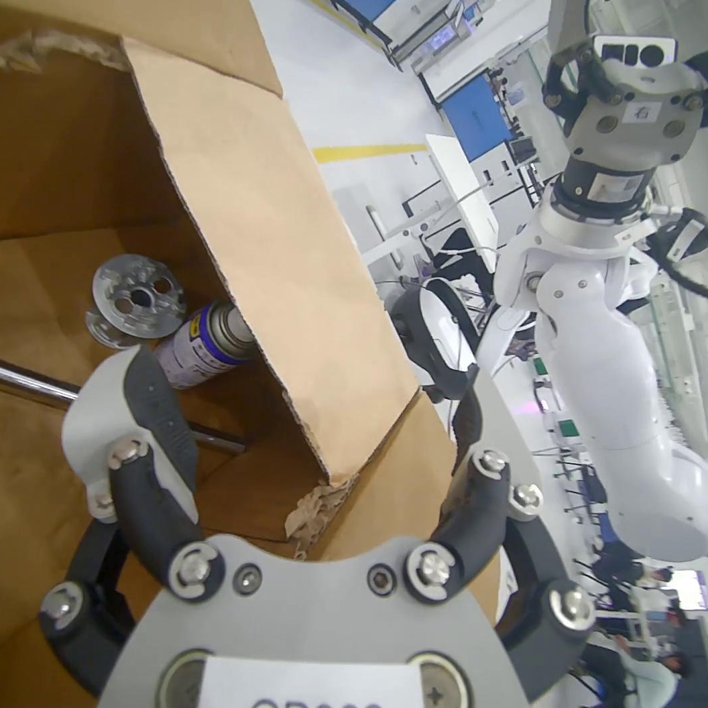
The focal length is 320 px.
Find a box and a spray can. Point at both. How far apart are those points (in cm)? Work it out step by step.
Box: pixel (43, 143), depth ≈ 15.1 cm
Spray can: pixel (214, 342), depth ≈ 19.7 cm
Offset in the image plane ≈ 12.4 cm
Depth offset = 19.7 - 15.1 = 4.6 cm
Straight-line distance = √(offset in the image plane² + depth offset²) = √(12.4² + 4.6²) = 13.2 cm
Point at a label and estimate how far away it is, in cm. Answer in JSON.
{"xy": [231, 682], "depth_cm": 4.9}
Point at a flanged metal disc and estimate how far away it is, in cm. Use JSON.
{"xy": [139, 296], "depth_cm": 20.7}
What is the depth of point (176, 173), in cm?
13.5
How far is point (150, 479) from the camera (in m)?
0.07
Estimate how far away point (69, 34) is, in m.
0.11
